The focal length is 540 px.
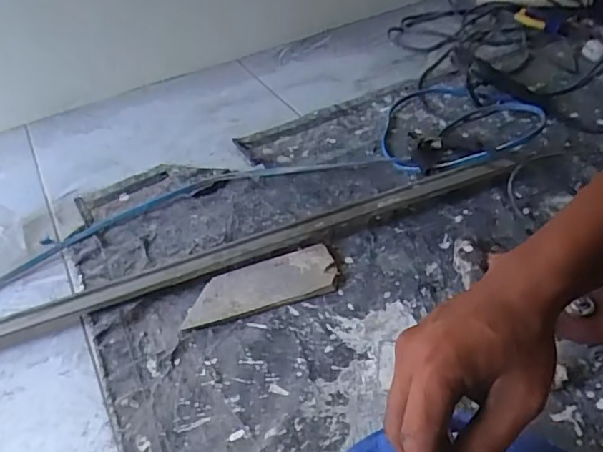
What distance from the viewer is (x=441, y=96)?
108.2cm

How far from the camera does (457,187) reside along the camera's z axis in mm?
827

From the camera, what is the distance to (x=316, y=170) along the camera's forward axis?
3.005ft

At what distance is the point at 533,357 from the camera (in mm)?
295

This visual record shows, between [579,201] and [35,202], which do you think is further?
[35,202]

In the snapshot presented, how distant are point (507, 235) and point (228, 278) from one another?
39.8 centimetres

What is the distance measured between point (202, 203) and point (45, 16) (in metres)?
0.41

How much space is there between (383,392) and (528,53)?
876mm

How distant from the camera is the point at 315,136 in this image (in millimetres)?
1014

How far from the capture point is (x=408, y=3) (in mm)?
1458

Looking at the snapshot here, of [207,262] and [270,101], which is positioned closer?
[207,262]

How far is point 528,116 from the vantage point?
100.1cm

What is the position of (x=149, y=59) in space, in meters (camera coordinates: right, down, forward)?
(-0.309, -0.339, 1.077)

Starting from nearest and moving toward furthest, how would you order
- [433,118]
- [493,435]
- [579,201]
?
1. [493,435]
2. [579,201]
3. [433,118]

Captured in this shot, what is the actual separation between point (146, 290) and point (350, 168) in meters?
0.40

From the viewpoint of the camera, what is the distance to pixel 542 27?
3.974ft

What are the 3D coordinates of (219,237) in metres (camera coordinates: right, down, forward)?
(-0.123, 0.018, 0.807)

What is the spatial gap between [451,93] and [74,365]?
0.83 meters

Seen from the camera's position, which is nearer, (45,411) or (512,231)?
(45,411)

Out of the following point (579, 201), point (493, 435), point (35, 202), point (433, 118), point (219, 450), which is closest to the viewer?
point (493, 435)

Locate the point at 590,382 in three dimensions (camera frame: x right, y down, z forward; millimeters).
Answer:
(314, 171, 602)

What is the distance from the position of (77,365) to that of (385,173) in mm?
561

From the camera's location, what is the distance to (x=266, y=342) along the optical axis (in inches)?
26.63
